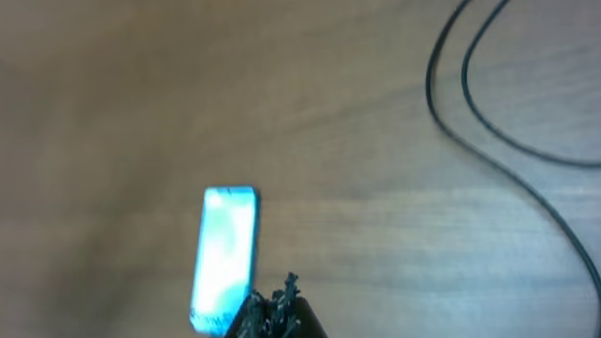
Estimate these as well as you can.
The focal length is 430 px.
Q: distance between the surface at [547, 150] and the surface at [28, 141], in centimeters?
80.5
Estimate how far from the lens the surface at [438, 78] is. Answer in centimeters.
42.6
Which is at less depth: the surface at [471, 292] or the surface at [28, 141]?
surface at [471, 292]
